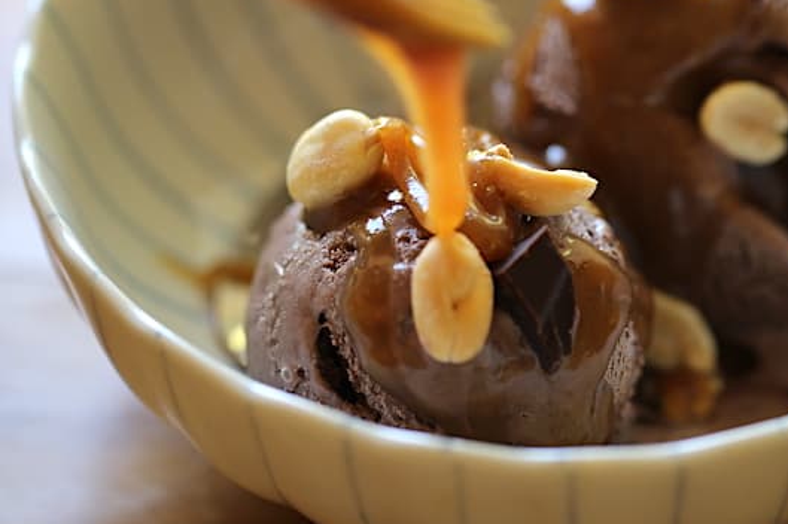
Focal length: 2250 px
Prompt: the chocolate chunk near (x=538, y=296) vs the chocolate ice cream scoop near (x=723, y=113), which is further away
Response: the chocolate ice cream scoop

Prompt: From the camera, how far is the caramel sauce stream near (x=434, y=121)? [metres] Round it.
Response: ~0.25 m

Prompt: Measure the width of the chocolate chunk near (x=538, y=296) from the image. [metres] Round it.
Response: ~0.01 m

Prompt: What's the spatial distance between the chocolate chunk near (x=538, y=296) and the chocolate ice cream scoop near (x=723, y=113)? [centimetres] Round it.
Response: ~6 cm

